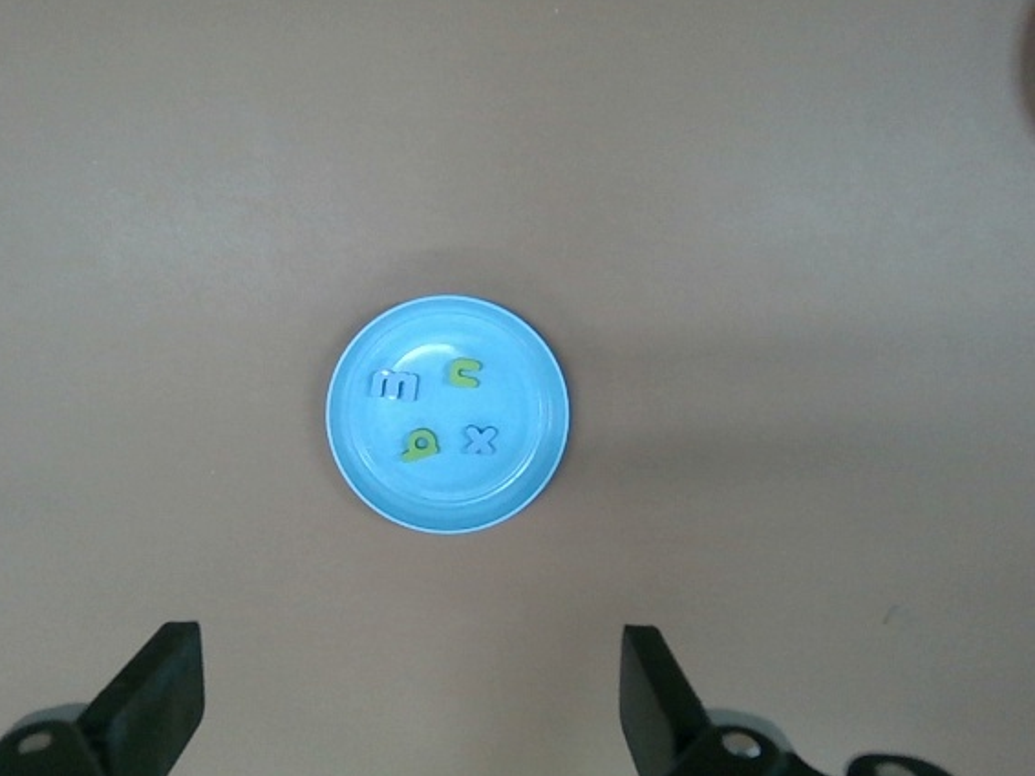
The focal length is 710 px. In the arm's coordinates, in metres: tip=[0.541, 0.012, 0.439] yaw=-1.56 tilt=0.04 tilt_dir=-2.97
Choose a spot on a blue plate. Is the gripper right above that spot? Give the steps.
Blue plate: at (447, 394)
Spot straight below the gripper: (441, 406)
Gap right in the picture ~ 0.006 m
Gap up in the picture ~ 0.010 m
Picture right, in the arm's axes = (cos(yaw), sin(yaw)) = (cos(-1.56), sin(-1.56)) = (0.011, -1.000)
Picture up, in the arm's axes = (-sin(yaw), cos(yaw)) = (1.000, 0.011)
Move = gap right * picture right + gap up * picture up = 0.006 * (0.011, -1.000) + 0.010 * (1.000, 0.011) = (0.010, -0.006) m
New position = tip + move = (0.541, 0.012) + (0.010, -0.006) = (0.551, 0.006) m
Length of the move = sqrt(0.010**2 + (-0.006)**2) = 0.012 m
Lined up (within 0.02 m)? 0.012 < 0.02, so yes
